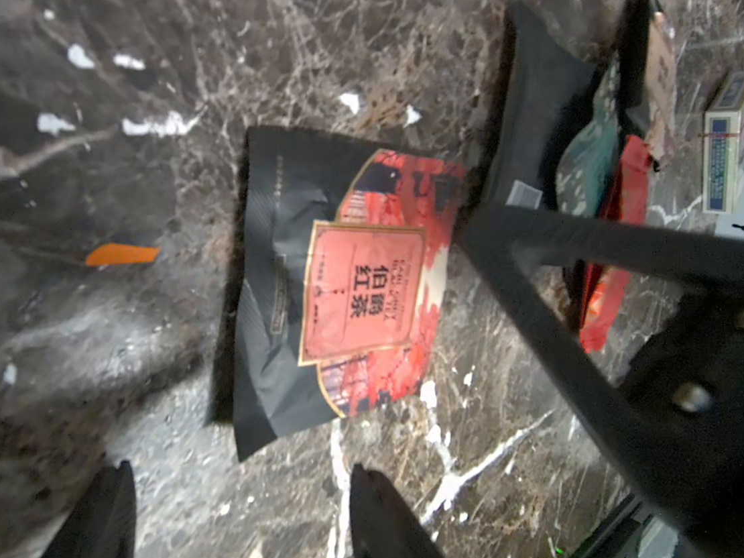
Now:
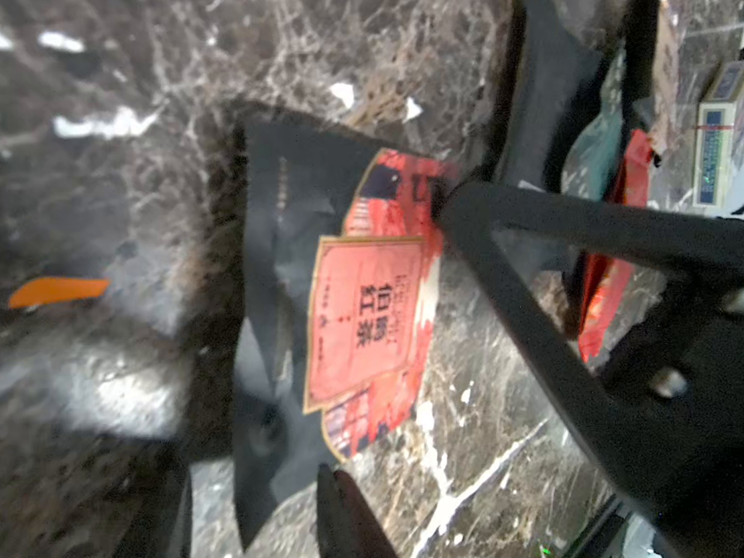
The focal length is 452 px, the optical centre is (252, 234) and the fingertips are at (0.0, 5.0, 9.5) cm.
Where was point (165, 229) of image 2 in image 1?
[203, 210]
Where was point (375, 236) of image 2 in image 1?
[371, 224]
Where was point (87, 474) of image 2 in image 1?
[139, 408]
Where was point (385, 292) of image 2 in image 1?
[380, 273]
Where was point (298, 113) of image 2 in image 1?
[311, 117]
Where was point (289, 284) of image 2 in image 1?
[286, 258]
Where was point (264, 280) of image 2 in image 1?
[263, 252]
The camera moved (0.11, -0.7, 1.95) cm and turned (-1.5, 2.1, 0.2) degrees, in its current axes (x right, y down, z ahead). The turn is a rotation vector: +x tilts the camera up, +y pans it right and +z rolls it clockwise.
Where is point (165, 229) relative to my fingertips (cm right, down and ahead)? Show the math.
Match in image 1: (203, 210)
Lens distortion: small
Corrected for the turn = (203, 210) rotated by (1.5, -2.1, -0.2) degrees = (186, 198)
Shift in y = 198 - 229 = -31 px
Pixels from centre = 198 - 234 = -36 px
Depth = (focal length * move down - pixels from centre * move ahead) / shift = (452 * (-0.7) - (-36) * 1.95) / (-31) = (-316.4 - (-70.2)) / (-31) = -246.2 / (-31) = 7.9 cm
Right of the camera = (x - centre x) * depth / focal length = (165 - 252) * 7.9 / 452 = -1.5 cm
Down from the camera = (y - centre y) * depth / focal length = (229 - 234) * 7.9 / 452 = -0.1 cm
Offset = (right, down, depth) - fingertips = (-1.5, -0.1, 7.9) - (0.0, 5.0, 9.5) = (-1.5, -5.1, -1.6) cm
Between the fingers? no
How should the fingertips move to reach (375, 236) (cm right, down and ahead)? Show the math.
Match in image 1: (371, 224)
Lens distortion: small
Corrected for the turn = (371, 224) rotated by (1.5, -2.1, -0.2) degrees = (353, 212)
Shift in y = 212 - 236 = -24 px
Pixels from centre = 212 - 234 = -22 px
Depth = (focal length * move down - pixels from centre * move ahead) / shift = (452 * (-0.7) - (-22) * 1.95) / (-24) = (-316.4 - (-42.9)) / (-24) = -273.5 / (-24) = 11.4 cm
Right of the camera = (x - centre x) * depth / focal length = (375 - 252) * 11.4 / 452 = 3.1 cm
Down from the camera = (y - centre y) * depth / focal length = (236 - 234) * 11.4 / 452 = 0.1 cm
Offset = (right, down, depth) - fingertips = (3.1, 0.1, 11.4) - (0.0, 5.0, 9.5) = (3.1, -4.9, 1.9) cm
Between the fingers? no
